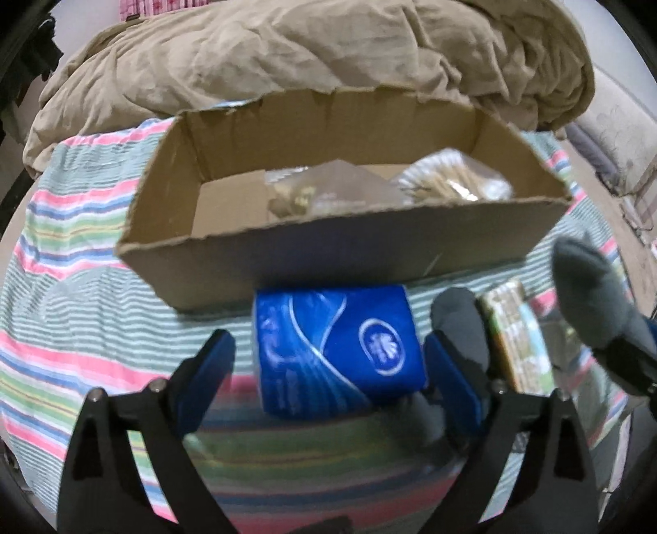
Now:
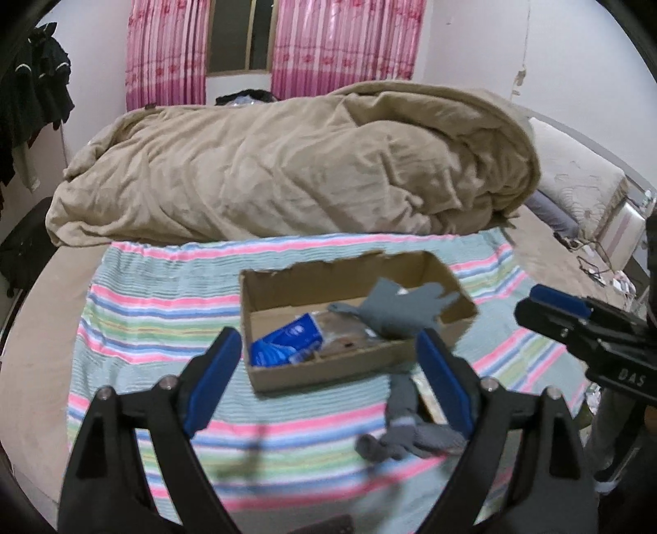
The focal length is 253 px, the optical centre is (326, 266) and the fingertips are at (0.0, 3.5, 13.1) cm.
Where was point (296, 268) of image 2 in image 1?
[268, 101]
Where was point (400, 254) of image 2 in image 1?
[441, 102]
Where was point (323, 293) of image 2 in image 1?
[316, 149]
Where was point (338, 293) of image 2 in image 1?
[340, 150]
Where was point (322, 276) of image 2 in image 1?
[313, 118]
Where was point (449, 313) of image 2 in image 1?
[524, 189]
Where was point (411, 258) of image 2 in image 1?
[457, 113]
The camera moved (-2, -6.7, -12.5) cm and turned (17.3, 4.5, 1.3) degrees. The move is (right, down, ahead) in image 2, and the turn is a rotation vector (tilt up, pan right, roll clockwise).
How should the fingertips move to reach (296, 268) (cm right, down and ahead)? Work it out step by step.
Match in image 1: (268, 101)
Lens distortion: too large to triangulate
Depth ≈ 29.1 cm
Right of the camera = (x − centre x) × depth ÷ focal length = (296 − 326) × 29.1 ÷ 253 = -3.5 cm
Down from the camera = (y − centre y) × depth ÷ focal length = (268 − 266) × 29.1 ÷ 253 = 0.2 cm
Offset = (right, down, depth) − fingertips = (-3.5, 0.2, 29.1) − (0.0, 3.5, 13.1) = (-3.5, -3.3, 16.0) cm
Between the fingers? no
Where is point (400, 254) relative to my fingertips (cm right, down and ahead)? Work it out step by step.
Match in image 1: (441, 102)
Lens distortion: too large to triangulate
Depth ≈ 32.1 cm
Right of the camera ≈ 9.7 cm
Down from the camera ≈ -1.5 cm
Offset = (right, down, depth) − fingertips = (9.7, -1.5, 32.1) − (0.0, 3.5, 13.1) = (9.7, -5.0, 19.0) cm
Between the fingers? no
